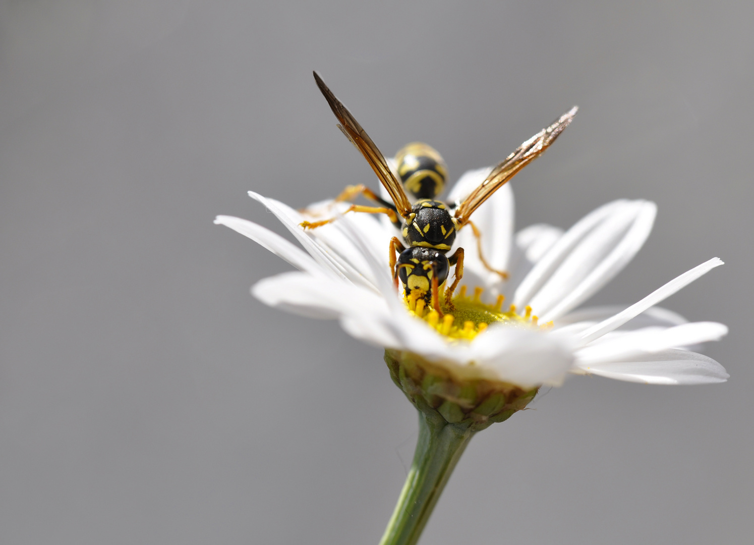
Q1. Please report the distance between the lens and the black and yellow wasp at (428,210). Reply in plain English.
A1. Somewhere near 2.8 inches.

